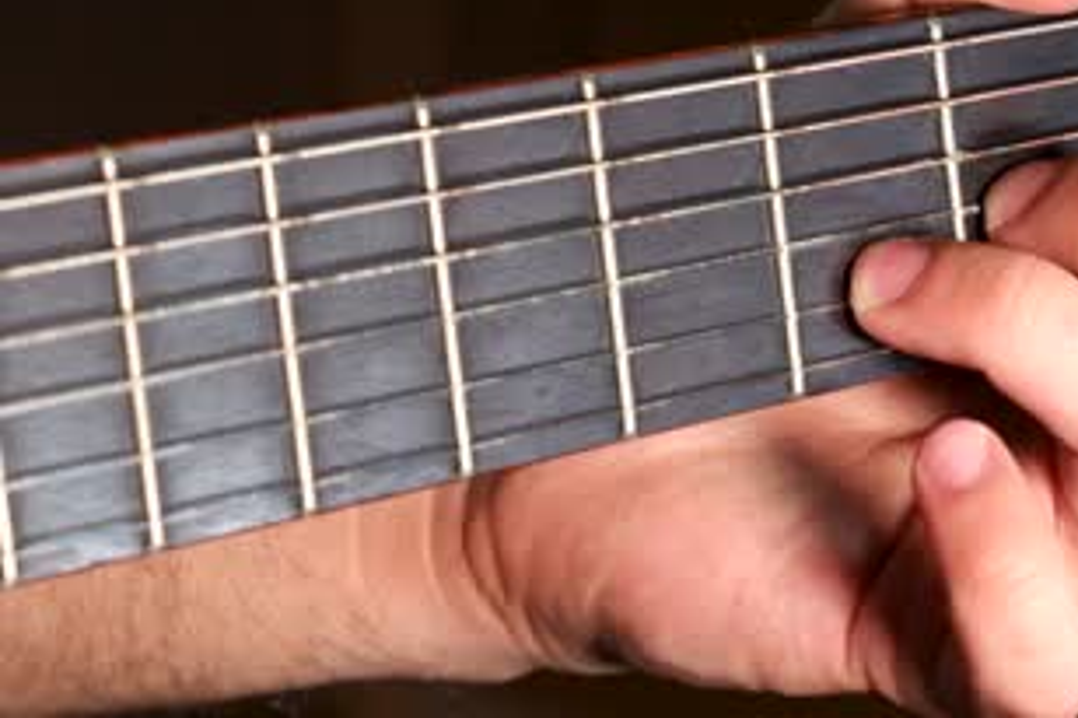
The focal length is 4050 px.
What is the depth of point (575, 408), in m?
0.628
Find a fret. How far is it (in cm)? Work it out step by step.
Pixel: (134, 355)
Edge pixels: (106, 155), (159, 548)
Apparent size = sqrt((159 - 106)^2 + (548 - 155)^2) = 397 px
Real size: about 5.8 cm
Depth = focal length * real size / apparent size = 4050 * 5.8 / 397 = 59.2 cm
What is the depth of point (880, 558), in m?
0.715
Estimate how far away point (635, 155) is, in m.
0.631
